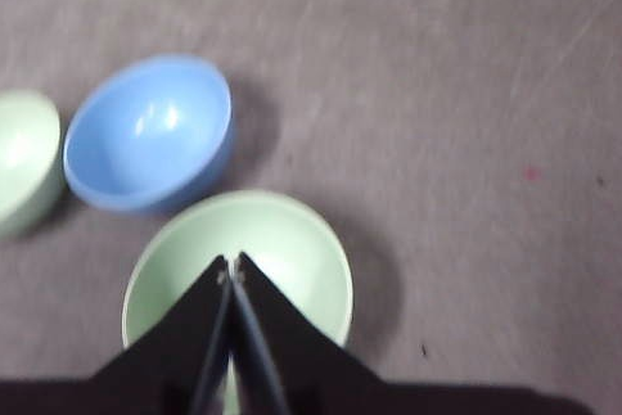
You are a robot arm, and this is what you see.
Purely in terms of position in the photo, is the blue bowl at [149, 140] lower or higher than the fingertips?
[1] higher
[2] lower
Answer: 1
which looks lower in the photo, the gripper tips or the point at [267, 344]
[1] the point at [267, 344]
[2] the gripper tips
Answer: 1
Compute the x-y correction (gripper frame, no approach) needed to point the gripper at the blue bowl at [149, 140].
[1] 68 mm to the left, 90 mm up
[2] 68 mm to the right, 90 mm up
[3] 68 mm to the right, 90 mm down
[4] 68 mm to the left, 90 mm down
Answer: 4
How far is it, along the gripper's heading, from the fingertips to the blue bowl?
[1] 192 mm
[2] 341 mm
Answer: 2
